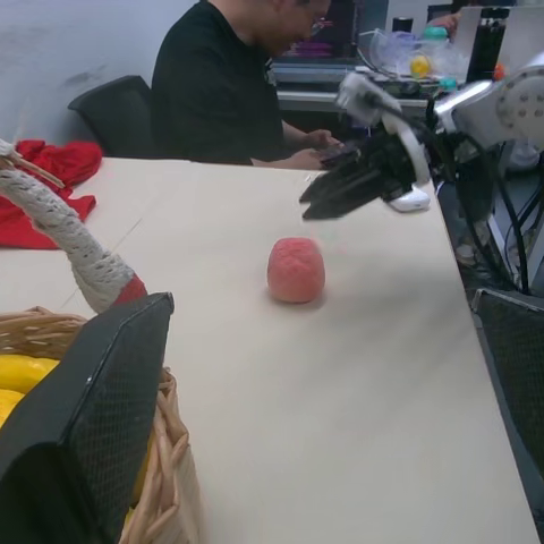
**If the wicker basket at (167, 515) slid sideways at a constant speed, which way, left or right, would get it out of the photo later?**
Right.

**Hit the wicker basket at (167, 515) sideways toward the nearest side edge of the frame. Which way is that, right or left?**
Left.

